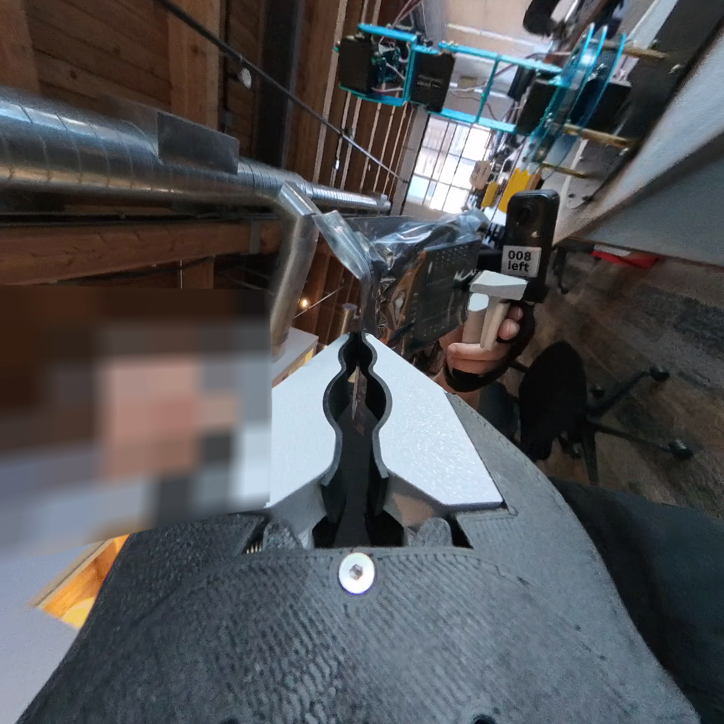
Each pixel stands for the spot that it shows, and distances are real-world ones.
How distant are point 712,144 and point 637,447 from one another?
5.671 feet

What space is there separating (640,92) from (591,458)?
64.24 inches

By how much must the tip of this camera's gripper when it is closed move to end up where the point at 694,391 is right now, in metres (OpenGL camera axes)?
(1.378, -0.136, -1.105)

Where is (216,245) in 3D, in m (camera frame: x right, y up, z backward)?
(-1.169, 0.936, -2.443)

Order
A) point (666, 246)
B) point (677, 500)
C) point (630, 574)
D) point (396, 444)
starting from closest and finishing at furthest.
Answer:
point (396, 444), point (666, 246), point (630, 574), point (677, 500)

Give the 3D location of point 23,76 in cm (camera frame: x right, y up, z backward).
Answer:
(-147.5, 124.4, -132.2)

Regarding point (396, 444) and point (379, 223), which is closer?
point (396, 444)

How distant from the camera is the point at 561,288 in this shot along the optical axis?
2629mm

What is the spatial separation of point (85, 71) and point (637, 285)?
3.466m

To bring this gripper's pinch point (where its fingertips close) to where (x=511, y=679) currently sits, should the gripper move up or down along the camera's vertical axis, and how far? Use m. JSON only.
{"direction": "down", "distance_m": 0.055}

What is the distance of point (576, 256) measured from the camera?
2745 mm

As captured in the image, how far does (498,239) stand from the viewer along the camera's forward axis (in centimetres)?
109.5

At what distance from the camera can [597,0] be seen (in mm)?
2091

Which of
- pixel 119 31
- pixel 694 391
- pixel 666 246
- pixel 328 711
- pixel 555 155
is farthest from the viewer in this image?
pixel 119 31

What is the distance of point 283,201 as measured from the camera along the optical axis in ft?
9.206

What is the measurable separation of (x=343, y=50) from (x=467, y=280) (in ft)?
1.103

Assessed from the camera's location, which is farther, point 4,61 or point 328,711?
point 4,61

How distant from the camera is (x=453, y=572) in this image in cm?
5.0

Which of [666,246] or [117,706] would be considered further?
[666,246]

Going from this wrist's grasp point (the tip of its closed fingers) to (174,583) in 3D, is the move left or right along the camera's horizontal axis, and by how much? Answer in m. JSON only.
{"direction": "left", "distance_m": 0.031}

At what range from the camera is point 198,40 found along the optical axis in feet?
6.784

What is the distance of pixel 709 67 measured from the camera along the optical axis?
21.3cm

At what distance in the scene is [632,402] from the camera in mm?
1548

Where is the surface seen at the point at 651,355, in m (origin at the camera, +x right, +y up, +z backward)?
(1.468, 0.035, -1.543)

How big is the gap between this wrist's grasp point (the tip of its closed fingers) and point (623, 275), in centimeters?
256.2

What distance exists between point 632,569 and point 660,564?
0.019m

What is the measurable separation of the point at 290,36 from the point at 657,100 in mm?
3833
